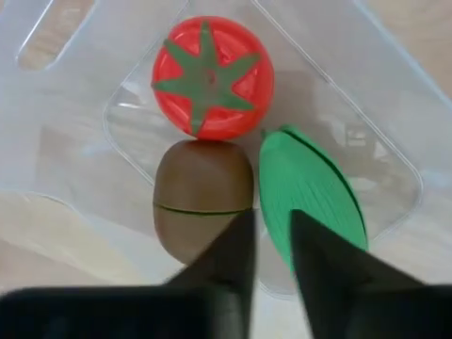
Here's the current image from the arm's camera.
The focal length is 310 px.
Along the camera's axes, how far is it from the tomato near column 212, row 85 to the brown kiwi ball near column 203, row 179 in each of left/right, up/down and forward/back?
0.5 cm to the left, then 3.8 cm down, then 1.0 cm forward

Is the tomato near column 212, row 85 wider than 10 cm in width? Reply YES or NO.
NO

